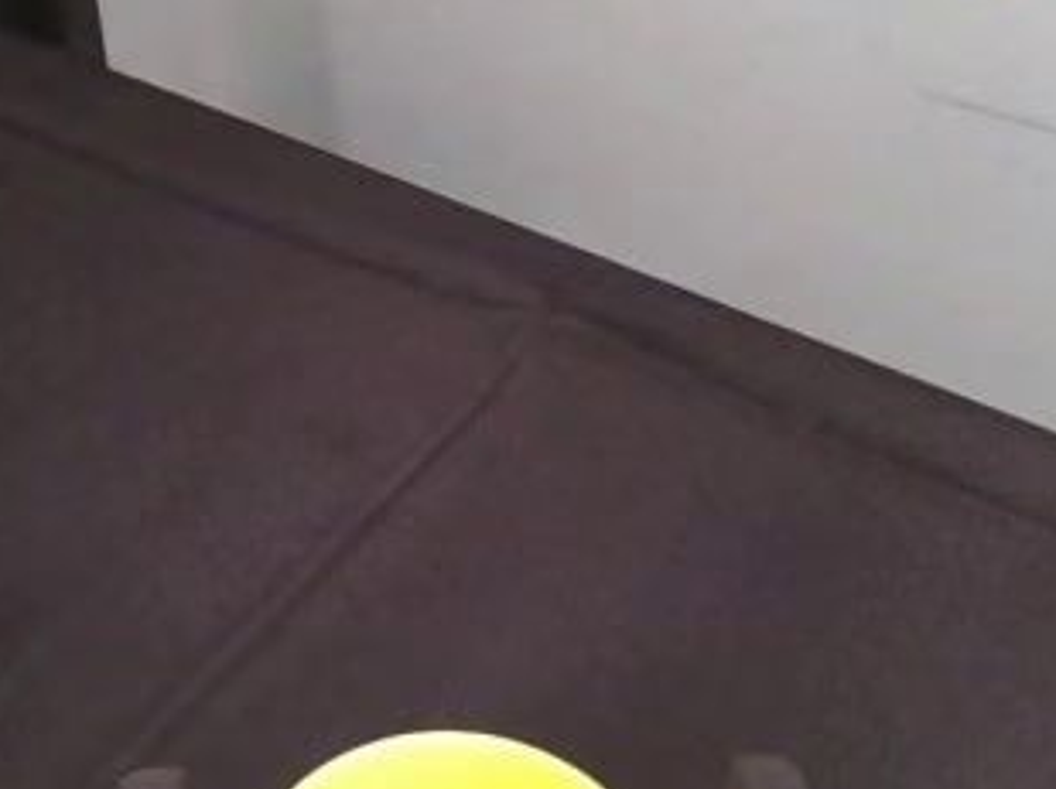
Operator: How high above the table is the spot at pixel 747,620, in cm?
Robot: Roughly 0.0 centimeters
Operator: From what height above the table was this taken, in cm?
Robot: Roughly 27.5 centimeters
